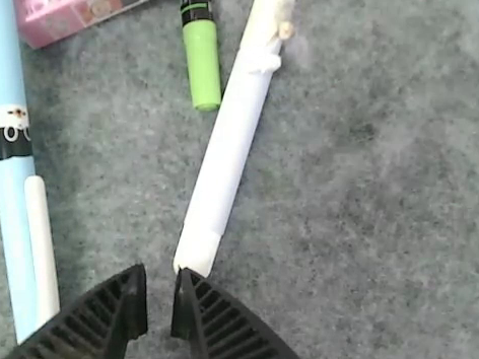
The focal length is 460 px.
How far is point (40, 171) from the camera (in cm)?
13.5
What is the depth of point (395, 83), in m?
0.150
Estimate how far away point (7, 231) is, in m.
0.120
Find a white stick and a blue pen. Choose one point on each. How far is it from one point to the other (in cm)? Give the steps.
White stick: pixel (231, 159), depth ≈ 13.3 cm
Blue pen: pixel (8, 118), depth ≈ 11.8 cm
Offset in the image plane ≈ 6.0 cm
Depth offset = 13.3 - 11.8 = 1.5 cm
Total distance = √(offset in the image plane² + depth offset²) = √(6.0² + 1.5²) = 6.2 cm
